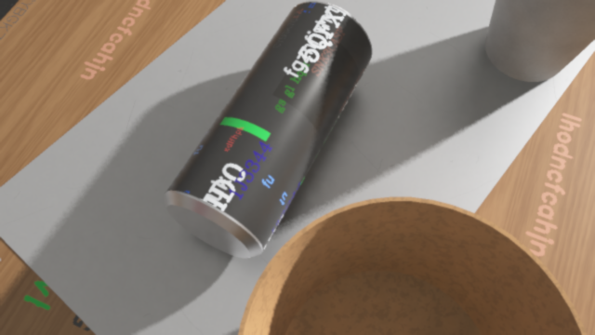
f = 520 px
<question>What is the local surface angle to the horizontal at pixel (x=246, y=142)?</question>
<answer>roughly 4 deg</answer>
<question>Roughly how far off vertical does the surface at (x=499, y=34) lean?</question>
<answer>roughly 8 deg</answer>
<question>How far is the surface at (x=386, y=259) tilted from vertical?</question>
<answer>roughly 10 deg</answer>
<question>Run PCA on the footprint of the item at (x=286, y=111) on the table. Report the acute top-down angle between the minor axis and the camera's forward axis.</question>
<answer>roughly 63 deg</answer>
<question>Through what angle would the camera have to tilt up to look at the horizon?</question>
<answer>roughly 63 deg</answer>
